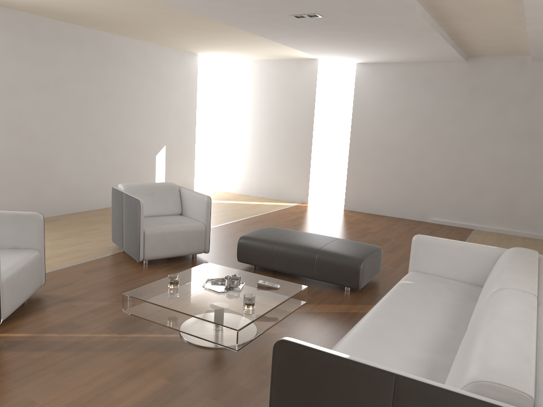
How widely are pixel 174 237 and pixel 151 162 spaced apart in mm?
3626

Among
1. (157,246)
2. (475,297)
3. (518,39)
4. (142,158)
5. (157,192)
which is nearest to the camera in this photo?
(475,297)

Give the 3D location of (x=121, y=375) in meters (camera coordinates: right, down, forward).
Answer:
(-0.84, 0.97, 2.64)

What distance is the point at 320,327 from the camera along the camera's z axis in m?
3.42

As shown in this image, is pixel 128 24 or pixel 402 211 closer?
pixel 128 24

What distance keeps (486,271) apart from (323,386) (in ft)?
7.23

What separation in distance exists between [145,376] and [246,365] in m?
0.59

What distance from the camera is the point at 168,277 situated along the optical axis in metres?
3.20

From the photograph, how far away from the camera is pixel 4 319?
3082 mm

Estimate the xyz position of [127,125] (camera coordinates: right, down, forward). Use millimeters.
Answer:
(-2268, -1228, 7382)

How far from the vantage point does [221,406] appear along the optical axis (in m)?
2.41

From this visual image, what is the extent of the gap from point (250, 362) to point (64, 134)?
16.0 ft

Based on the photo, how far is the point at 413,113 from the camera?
7.54 meters

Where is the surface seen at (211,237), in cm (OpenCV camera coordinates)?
(-75, 42, 584)

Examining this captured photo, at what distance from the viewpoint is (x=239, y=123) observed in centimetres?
920

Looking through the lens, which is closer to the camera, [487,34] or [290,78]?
[487,34]

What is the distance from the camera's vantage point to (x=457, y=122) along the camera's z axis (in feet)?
23.7

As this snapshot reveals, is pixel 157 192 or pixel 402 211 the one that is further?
pixel 402 211

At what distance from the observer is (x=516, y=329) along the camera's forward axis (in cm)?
184

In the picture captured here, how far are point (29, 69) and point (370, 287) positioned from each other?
490 cm

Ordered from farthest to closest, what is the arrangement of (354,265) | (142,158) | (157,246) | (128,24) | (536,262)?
1. (142,158)
2. (128,24)
3. (157,246)
4. (354,265)
5. (536,262)

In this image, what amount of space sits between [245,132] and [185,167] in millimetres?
1363

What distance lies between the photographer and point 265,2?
427 cm
